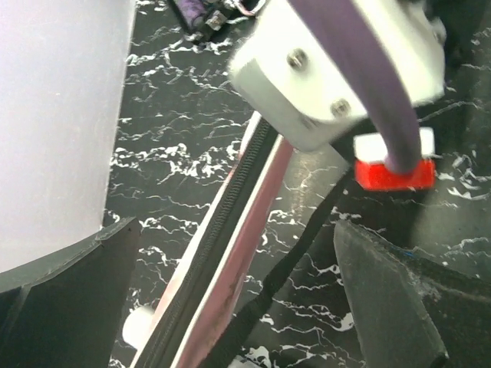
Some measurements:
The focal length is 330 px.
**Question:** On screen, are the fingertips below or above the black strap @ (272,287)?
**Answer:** Above.

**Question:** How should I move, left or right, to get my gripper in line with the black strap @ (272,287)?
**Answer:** Right.

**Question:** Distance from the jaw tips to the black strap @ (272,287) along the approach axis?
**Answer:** Approx. 10.4cm.

